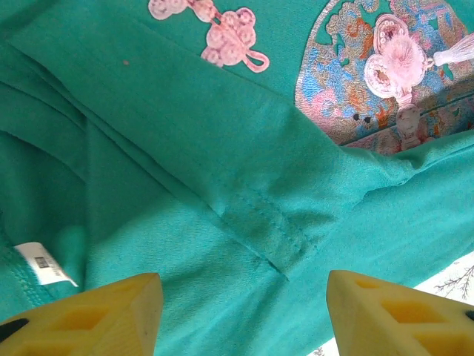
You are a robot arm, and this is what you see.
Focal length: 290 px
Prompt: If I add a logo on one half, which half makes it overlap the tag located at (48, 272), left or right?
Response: left

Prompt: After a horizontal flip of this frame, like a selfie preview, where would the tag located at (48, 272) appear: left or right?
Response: right

